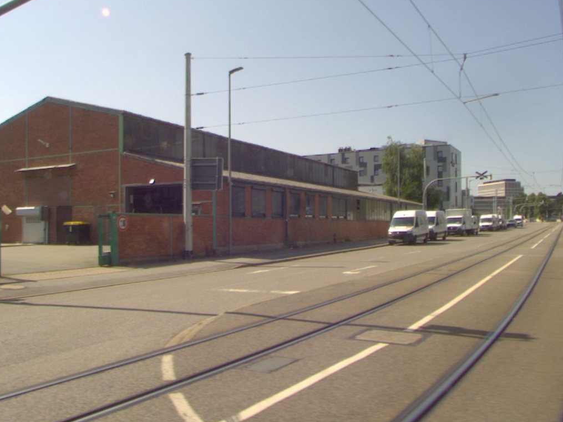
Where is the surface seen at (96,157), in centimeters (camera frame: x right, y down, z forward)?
(-1083, -304, 3129)

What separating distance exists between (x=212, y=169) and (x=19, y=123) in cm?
1737

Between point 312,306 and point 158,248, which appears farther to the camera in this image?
point 158,248

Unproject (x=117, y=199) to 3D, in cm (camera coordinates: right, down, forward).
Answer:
(-932, -60, 3042)

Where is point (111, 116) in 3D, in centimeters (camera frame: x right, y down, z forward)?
(-982, -521, 3079)

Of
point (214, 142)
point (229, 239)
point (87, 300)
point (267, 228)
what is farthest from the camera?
point (214, 142)

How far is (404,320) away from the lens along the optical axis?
8550 mm

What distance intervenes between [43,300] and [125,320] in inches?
185

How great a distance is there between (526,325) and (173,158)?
28409 millimetres

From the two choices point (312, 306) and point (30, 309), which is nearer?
point (312, 306)

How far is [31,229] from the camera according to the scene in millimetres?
33469

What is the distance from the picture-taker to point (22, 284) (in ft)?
49.2

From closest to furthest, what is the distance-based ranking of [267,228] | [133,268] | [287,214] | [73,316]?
[73,316]
[133,268]
[267,228]
[287,214]

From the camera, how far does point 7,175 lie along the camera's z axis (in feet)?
115

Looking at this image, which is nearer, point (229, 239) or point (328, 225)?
point (229, 239)

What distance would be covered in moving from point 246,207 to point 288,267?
7.81 metres

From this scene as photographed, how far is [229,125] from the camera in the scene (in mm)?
27933

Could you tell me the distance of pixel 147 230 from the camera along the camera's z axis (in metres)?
22.9

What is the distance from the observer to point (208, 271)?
2085 centimetres

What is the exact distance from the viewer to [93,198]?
31340 mm

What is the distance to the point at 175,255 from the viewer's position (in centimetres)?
2450

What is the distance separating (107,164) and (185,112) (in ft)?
27.6

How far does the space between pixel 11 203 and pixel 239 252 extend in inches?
649
